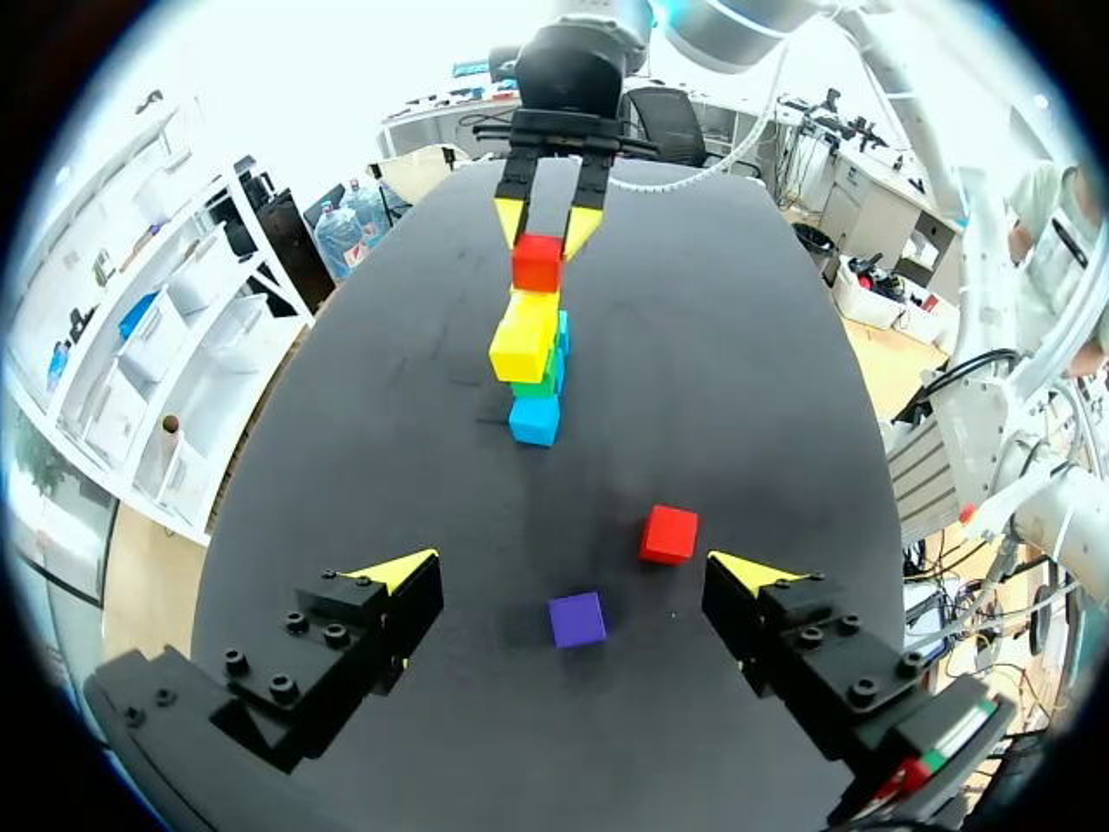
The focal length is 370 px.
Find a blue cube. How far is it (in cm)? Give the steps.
Pixel: (532, 420)
Opposite edges: (510, 422), (558, 422)
Apparent size = 558 - 510 = 48 px
Actual size ≈ 3.5 cm
Depth = focal length × actual size / apparent size = 370 × 3.5 / 48 = 27.0 cm
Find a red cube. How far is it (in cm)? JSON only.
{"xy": [671, 527], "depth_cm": 21.8}
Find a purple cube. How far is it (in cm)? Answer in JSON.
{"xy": [576, 616], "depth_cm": 19.2}
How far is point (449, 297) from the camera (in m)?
0.390
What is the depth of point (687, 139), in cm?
119.6
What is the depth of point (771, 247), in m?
0.442
